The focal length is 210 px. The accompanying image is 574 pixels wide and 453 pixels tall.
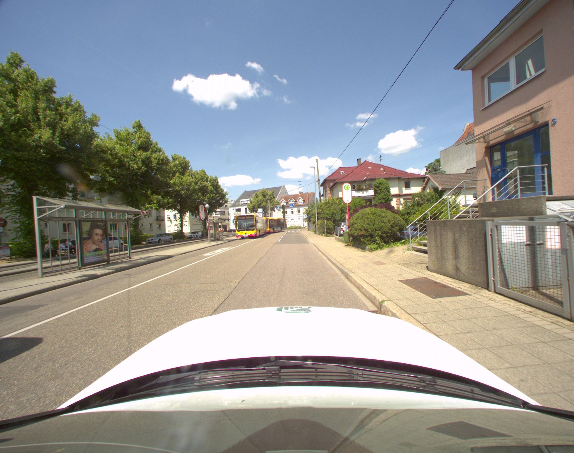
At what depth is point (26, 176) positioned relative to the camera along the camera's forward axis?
1481cm

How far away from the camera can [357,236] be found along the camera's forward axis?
10.5 m

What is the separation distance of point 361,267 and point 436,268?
6.36 ft

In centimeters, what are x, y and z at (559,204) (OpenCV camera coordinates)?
(558, -43, 445)

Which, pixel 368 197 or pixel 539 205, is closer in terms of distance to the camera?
pixel 539 205

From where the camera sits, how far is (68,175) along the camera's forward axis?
17.9 metres

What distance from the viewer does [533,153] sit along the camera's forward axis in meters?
6.85

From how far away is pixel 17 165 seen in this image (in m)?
13.7

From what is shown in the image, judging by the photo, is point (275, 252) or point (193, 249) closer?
point (275, 252)

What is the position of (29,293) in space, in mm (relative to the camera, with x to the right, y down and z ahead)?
(-6912, 1792, 5671)

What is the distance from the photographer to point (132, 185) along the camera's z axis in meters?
25.8

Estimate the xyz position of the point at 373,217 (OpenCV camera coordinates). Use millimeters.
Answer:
(3935, -340, 10263)

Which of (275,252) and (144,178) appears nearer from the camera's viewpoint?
(275,252)

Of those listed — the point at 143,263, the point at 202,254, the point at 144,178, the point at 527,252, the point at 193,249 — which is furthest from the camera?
the point at 144,178

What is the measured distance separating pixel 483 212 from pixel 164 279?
894 cm

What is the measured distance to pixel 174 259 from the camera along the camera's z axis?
11.0 m

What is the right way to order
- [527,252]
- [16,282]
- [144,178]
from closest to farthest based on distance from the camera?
[527,252]
[16,282]
[144,178]

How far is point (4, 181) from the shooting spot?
12.9m

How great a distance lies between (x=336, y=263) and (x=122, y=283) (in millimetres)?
6819

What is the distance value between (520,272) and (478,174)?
7.17 metres

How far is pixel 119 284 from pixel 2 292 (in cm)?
262

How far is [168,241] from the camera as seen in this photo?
31.5 m

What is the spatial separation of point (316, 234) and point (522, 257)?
75.3ft
